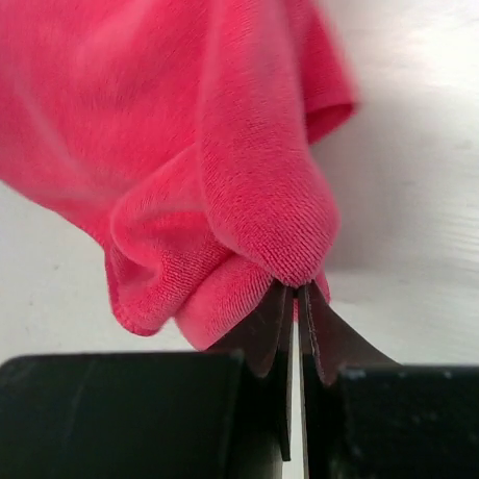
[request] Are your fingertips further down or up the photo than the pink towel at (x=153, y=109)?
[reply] down
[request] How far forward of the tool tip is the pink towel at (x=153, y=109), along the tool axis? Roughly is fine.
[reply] roughly 6cm
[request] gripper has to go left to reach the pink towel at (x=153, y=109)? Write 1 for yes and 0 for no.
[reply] 1
